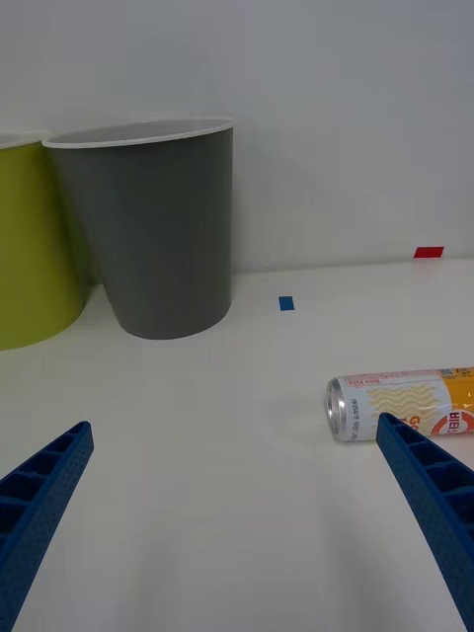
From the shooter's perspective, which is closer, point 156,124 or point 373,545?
point 373,545

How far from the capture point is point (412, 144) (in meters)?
0.526

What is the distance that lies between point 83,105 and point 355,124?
354mm

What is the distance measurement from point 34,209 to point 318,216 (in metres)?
0.381

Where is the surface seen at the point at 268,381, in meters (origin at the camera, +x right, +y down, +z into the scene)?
(0.036, 0.064, 0.397)

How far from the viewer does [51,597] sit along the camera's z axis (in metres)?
0.240

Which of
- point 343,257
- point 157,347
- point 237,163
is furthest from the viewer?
point 343,257

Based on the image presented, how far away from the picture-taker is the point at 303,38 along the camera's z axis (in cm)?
45.8

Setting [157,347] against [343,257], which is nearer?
[157,347]

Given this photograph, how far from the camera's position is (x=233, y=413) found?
1.193ft

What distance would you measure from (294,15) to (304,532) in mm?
533

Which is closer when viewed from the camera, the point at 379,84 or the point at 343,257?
the point at 379,84

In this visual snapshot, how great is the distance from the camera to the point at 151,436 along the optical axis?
1.133 feet

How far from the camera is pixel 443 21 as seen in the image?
0.453 m

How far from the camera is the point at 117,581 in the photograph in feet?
0.805

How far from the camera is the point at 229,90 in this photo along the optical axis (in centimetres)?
48.6

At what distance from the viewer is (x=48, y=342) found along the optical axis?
0.485 metres

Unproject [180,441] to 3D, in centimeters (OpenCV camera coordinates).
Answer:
(-4.6, 10.7, 33.9)

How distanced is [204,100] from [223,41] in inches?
2.61

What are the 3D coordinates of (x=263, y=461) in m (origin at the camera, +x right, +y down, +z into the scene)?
(0.025, 0.116, 0.316)

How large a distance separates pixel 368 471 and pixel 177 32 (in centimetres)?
51.1

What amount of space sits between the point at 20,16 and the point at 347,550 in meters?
0.623

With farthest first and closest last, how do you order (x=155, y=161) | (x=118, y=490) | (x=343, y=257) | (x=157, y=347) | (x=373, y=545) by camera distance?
(x=343, y=257), (x=157, y=347), (x=155, y=161), (x=118, y=490), (x=373, y=545)
